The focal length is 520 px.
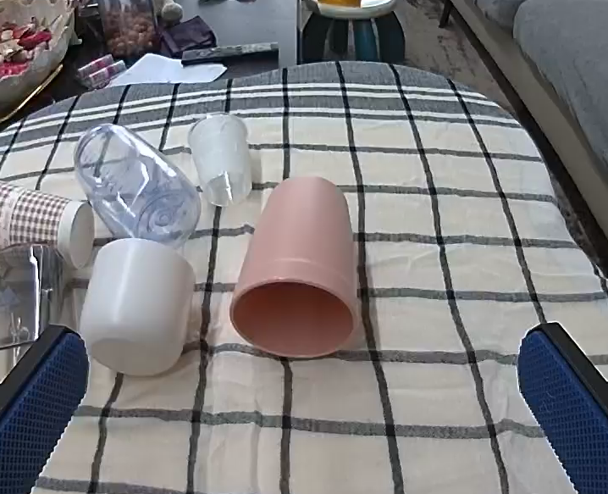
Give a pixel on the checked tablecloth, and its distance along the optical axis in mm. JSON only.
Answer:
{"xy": [295, 488], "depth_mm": 265}

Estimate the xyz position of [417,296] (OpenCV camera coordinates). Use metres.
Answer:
(0.077, 0.035, 0.352)

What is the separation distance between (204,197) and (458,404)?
26.1 cm

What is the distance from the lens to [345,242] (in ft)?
1.058

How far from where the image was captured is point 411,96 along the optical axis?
0.523 meters

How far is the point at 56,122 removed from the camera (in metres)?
0.529

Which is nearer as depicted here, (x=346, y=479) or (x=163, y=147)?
(x=346, y=479)

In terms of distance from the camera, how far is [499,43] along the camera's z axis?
1.226 m

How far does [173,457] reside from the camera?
0.278 metres

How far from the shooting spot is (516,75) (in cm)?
115.1

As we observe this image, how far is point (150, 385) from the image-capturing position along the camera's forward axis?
311 millimetres

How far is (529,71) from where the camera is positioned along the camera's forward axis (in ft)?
3.453

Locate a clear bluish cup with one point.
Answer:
[137, 185]

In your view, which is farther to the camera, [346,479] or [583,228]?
[583,228]

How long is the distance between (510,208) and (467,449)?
21.1 cm

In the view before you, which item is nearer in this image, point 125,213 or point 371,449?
point 371,449

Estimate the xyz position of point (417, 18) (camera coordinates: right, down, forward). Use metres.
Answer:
(0.448, -0.879, 1.856)

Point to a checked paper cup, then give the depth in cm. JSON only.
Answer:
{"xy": [24, 220], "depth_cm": 34.3}

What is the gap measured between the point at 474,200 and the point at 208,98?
0.986ft

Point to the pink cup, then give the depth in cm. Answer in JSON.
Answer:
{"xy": [297, 270], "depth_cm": 28.2}

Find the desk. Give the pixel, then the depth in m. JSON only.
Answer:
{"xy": [378, 488], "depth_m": 0.263}

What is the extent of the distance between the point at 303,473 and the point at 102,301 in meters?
0.152
